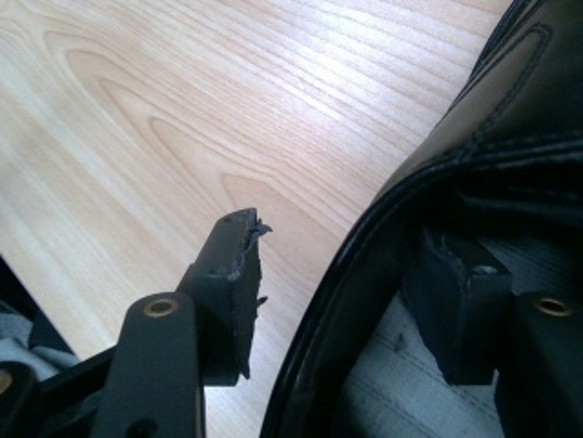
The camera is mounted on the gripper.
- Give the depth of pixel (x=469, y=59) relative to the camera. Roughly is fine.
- ~156 mm
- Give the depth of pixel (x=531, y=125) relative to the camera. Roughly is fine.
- ~52 mm
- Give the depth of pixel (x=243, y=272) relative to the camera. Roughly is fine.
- ~81 mm
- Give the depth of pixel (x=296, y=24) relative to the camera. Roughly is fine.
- ~189 mm
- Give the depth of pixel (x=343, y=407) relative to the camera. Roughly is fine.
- ~154 mm
